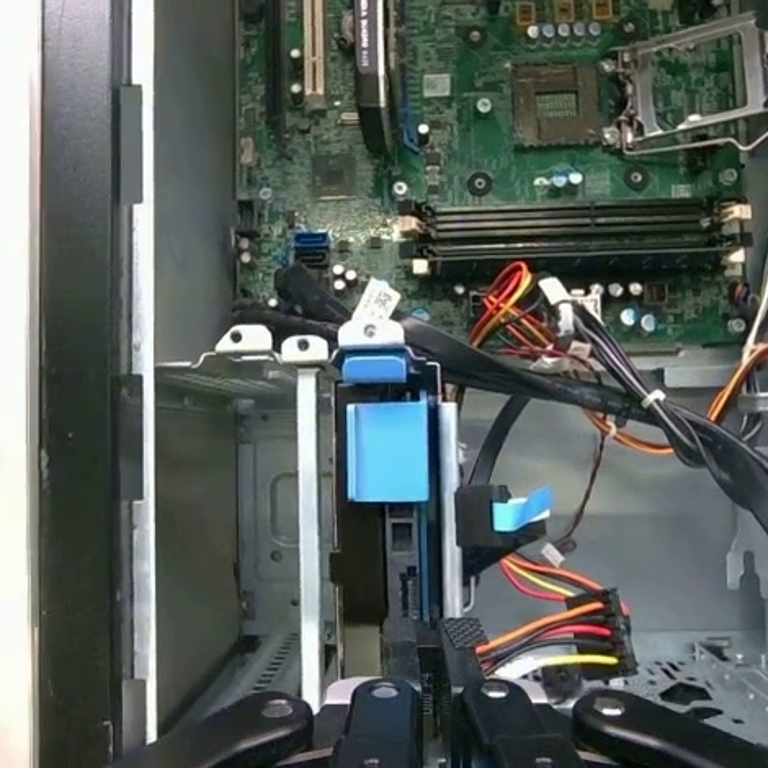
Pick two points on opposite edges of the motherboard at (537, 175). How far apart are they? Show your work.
Real size: about 24.2 cm
Edges: (239, 175), (741, 175)
Apparent size = 741 - 239 = 502 px
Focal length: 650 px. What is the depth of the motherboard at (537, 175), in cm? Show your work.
Depth = focal length * real size / apparent size = 650 * 24.2 / 502 = 31.3 cm
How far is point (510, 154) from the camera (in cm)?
31.5
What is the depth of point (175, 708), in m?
0.215
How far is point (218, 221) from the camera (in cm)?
28.8
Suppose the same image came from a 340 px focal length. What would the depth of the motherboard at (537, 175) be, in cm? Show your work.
Depth = focal length * real size / apparent size = 340 * 24.2 / 502 = 16.4 cm
